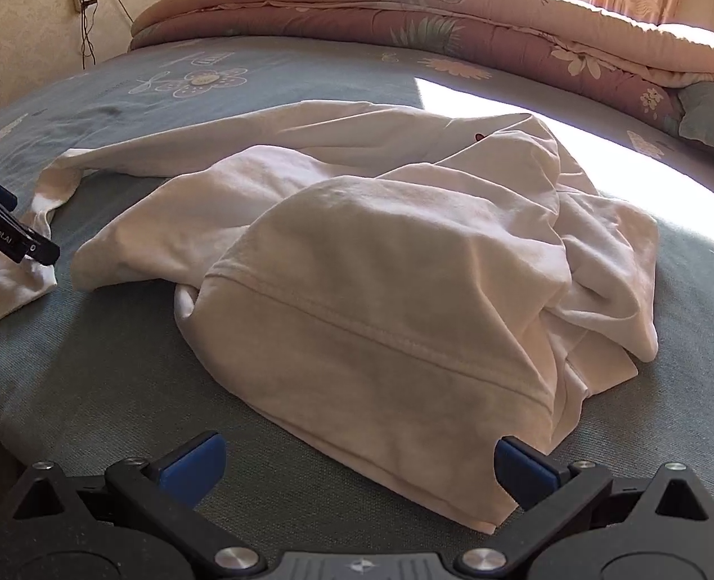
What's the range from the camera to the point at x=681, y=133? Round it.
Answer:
Approx. 24 inches
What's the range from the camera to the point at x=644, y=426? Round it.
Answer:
Approx. 8 inches
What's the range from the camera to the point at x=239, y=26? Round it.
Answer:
Approx. 40 inches
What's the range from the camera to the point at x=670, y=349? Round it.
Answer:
Approx. 9 inches
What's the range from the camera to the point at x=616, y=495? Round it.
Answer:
Approx. 3 inches
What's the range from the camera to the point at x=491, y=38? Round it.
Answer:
Approx. 32 inches
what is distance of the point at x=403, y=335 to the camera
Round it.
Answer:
Approx. 7 inches
